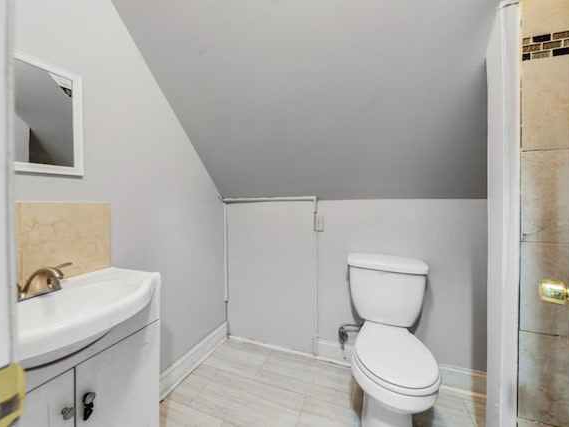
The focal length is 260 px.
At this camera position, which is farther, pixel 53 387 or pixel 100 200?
pixel 100 200

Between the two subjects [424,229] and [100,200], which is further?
[424,229]

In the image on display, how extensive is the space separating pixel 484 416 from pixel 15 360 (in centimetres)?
194

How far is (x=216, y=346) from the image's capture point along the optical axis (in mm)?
1888

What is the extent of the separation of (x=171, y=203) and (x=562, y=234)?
1662 millimetres

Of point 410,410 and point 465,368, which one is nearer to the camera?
point 410,410

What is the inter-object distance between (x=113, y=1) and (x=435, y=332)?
243 cm

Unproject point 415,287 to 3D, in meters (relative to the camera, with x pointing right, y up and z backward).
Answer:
(0.73, -0.41, -1.44)

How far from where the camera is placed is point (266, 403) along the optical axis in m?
1.39

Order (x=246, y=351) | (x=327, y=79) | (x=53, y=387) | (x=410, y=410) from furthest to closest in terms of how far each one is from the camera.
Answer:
(x=246, y=351)
(x=327, y=79)
(x=410, y=410)
(x=53, y=387)

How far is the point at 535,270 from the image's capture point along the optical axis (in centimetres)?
84

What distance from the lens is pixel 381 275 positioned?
57.9 inches

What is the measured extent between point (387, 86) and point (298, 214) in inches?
37.0

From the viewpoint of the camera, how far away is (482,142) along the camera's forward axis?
4.13 ft

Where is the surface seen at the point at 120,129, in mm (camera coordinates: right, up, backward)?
(-774, 396, -1185)

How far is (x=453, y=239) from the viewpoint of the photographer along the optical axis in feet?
4.95

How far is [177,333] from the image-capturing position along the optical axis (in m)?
1.53

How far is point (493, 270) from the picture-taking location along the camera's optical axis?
97 centimetres

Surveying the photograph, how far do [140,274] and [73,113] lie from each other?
0.70 m

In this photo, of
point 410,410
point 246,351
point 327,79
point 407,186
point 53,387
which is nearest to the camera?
point 53,387

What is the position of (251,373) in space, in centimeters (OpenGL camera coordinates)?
(-21, -102, -162)

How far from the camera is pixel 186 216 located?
1.59m

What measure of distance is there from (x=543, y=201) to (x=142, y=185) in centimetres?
162
